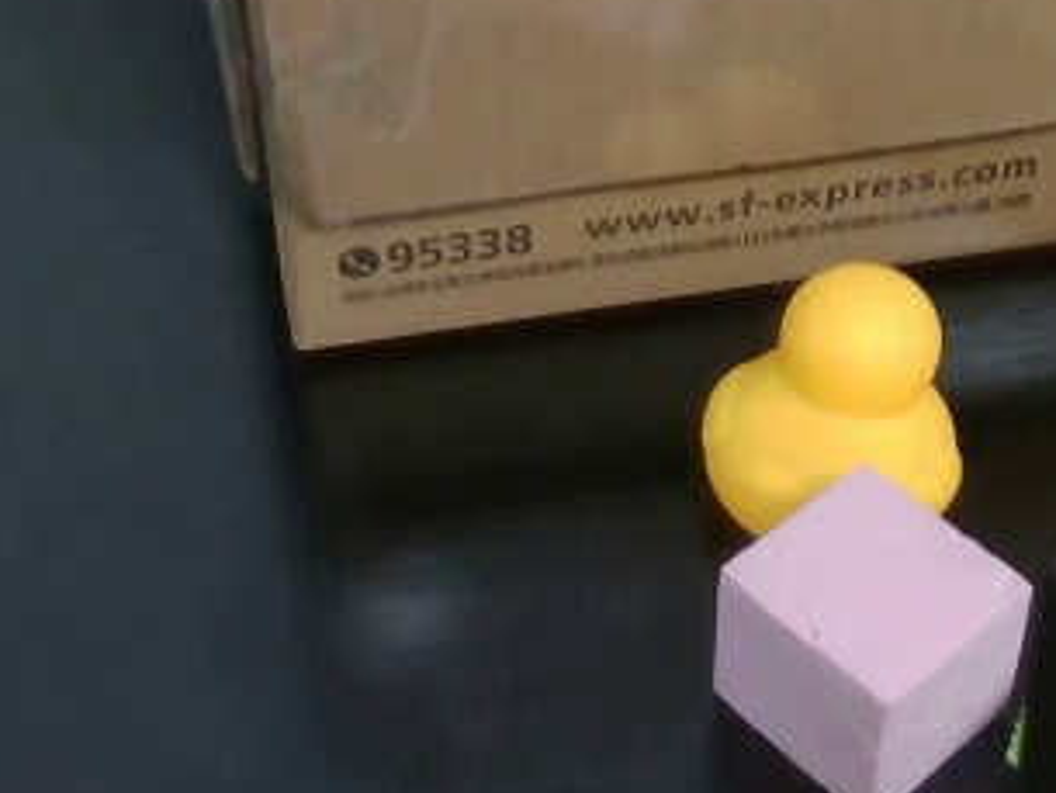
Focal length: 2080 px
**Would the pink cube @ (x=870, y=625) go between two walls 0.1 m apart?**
Yes.

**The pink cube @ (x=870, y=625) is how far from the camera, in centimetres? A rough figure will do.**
The depth is 35 cm.

